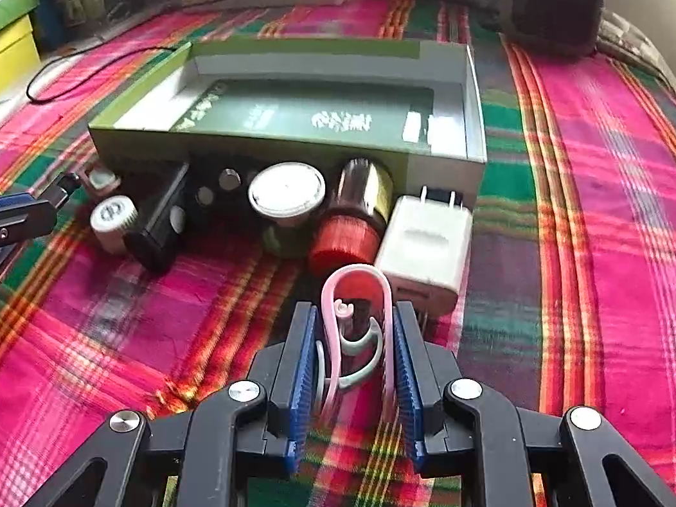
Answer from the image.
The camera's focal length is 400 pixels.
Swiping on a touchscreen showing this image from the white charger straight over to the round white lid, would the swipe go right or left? left
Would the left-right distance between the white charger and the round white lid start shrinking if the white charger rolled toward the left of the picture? yes
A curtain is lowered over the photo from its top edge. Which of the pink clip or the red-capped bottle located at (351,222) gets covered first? the red-capped bottle
